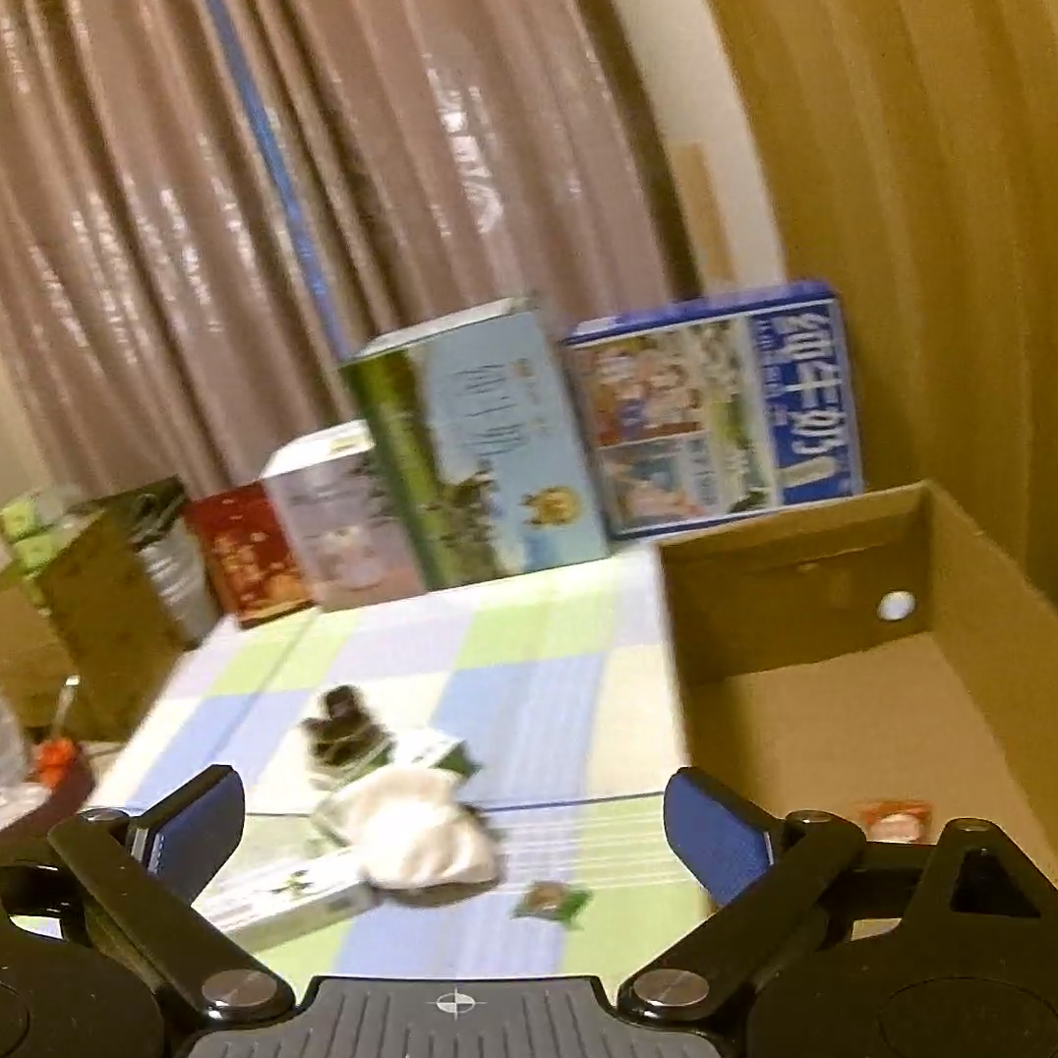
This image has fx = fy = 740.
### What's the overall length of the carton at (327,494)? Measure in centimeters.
20.0 centimeters.

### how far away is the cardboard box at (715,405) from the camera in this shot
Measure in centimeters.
66.8 centimeters.

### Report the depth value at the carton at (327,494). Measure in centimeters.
76.2 centimeters.

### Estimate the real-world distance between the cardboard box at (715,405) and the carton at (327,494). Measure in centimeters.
40.5 centimeters.

